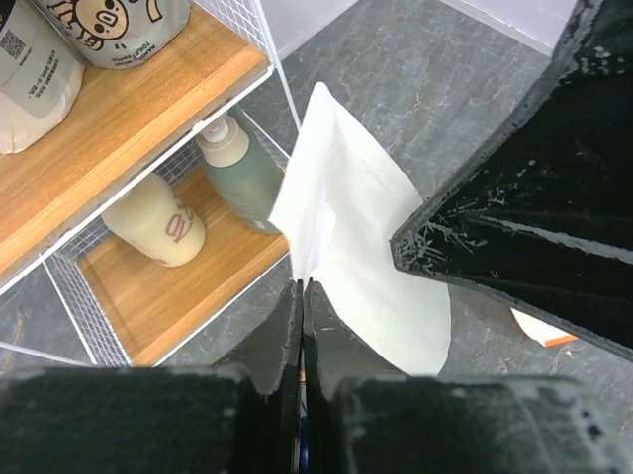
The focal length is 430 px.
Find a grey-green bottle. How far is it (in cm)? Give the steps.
Location: (242, 170)
Edge pixels: (221, 195), (270, 158)
Size in the image = √((270 − 221)² + (195 − 158)²) = 61 px
Actual size ≈ 6.4 cm
Distance = focal length × actual size ÷ size in the image = 430 × 6.4 ÷ 61 = 45.1 cm
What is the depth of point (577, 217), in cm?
9.4
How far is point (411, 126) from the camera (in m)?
0.571
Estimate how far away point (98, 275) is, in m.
0.560
